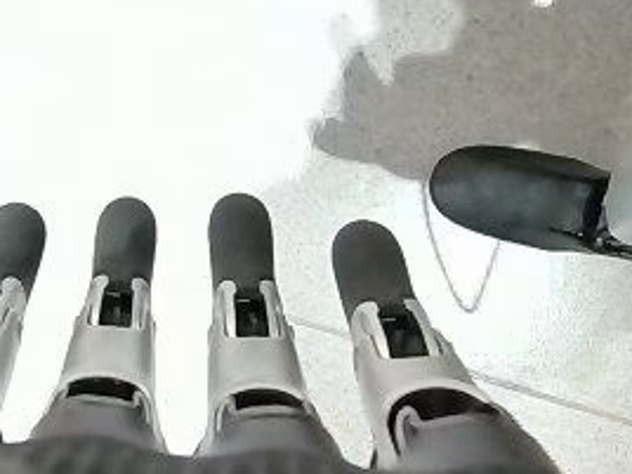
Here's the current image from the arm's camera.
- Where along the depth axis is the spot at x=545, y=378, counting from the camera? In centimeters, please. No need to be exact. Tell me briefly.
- Seen from the camera, the spot at x=545, y=378 lies at a depth of 58cm.
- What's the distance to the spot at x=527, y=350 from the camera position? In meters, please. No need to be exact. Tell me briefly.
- In this image, the depth of the spot at x=527, y=350 is roughly 0.58m.
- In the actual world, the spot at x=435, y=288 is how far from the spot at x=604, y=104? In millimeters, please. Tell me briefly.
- Measured in 3D, the distance from the spot at x=435, y=288 to the spot at x=604, y=104 is 172mm.
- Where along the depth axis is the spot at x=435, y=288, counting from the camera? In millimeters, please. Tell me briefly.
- Measured from the camera, the spot at x=435, y=288 is 585mm away.
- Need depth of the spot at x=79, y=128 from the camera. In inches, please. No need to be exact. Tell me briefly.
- Along the camera's viewing axis, the spot at x=79, y=128 is 24in out.
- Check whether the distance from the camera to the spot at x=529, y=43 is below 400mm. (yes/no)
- No
